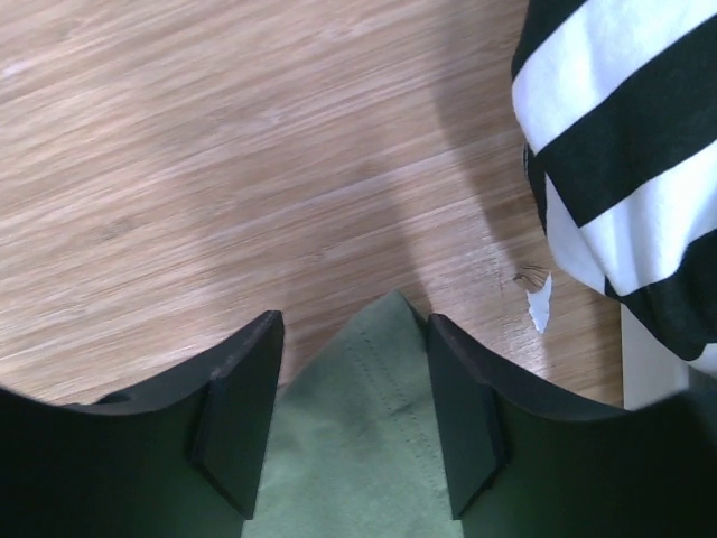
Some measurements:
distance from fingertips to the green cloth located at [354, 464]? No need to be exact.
Approximately 6 centimetres.
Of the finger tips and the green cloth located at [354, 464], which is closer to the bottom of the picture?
The green cloth located at [354, 464].
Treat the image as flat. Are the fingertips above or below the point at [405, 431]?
Above.
